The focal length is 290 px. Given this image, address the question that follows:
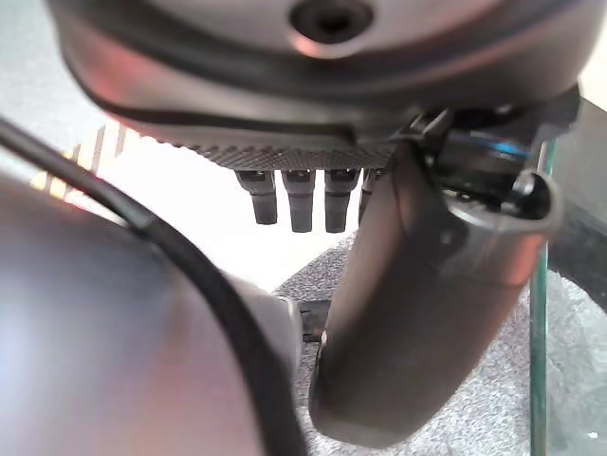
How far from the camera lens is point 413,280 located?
0.228ft

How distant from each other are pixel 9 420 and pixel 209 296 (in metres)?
0.044

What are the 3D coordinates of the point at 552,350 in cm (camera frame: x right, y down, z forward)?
(40.8, 19.0, 50.8)

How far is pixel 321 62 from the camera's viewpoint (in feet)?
0.177

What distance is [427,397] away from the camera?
8.2cm

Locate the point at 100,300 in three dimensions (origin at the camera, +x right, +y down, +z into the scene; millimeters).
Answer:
(-50, 13, 66)

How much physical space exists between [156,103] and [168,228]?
0.033 meters

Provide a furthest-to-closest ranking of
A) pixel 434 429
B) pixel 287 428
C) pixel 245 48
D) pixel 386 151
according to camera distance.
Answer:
pixel 434 429 > pixel 287 428 > pixel 386 151 > pixel 245 48

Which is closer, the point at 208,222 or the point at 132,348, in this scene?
the point at 132,348

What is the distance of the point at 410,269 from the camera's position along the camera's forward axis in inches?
2.72

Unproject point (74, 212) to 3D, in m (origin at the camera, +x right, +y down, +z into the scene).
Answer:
(-0.051, -0.006, 0.060)

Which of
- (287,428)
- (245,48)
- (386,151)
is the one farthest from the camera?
(287,428)

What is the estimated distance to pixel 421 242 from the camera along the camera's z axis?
65 millimetres

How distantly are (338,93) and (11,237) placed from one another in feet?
0.233

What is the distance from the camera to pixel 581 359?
507 millimetres

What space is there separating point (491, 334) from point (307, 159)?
0.066 metres

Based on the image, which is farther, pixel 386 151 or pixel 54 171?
pixel 54 171

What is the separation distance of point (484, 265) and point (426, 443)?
0.537 meters

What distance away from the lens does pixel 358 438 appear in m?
0.093

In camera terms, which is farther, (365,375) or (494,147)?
(365,375)

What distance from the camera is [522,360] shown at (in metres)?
0.500

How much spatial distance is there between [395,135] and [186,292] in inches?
2.62

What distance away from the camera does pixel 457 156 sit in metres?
0.061
